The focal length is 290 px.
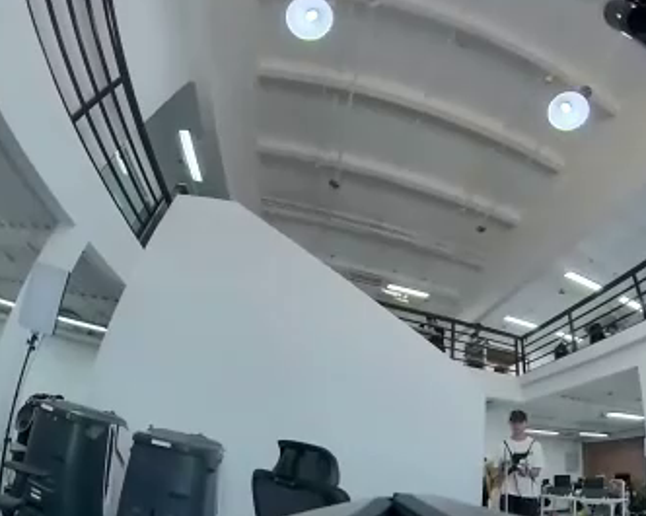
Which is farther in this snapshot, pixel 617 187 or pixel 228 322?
pixel 617 187

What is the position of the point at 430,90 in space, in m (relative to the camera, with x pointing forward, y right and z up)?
(4.987, 1.729, 3.066)

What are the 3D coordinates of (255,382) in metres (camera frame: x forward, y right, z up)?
(2.645, -0.675, -1.137)

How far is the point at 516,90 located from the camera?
4400mm

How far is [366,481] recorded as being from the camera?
6.990 feet

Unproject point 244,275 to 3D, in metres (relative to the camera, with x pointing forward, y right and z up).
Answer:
(3.337, -0.867, -0.172)

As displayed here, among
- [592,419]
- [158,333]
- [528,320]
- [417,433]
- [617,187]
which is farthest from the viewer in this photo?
[528,320]

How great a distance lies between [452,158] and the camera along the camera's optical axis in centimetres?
580.1

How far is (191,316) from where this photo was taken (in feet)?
9.864

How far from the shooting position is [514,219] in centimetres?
618.5

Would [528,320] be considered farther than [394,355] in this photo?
Yes

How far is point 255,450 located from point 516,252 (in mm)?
7074

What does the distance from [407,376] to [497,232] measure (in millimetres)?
5542

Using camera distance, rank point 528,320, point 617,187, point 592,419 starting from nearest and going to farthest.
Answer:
point 617,187 < point 592,419 < point 528,320

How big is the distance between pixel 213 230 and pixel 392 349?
8.308ft

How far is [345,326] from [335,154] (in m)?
4.385

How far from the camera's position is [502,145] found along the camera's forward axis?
5.199 meters

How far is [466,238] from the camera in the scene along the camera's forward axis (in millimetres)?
7126

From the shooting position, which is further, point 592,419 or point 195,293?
point 592,419

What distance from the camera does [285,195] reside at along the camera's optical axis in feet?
24.501

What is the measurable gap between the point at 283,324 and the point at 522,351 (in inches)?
201.06

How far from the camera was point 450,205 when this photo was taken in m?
6.557

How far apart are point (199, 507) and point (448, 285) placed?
863.3 cm
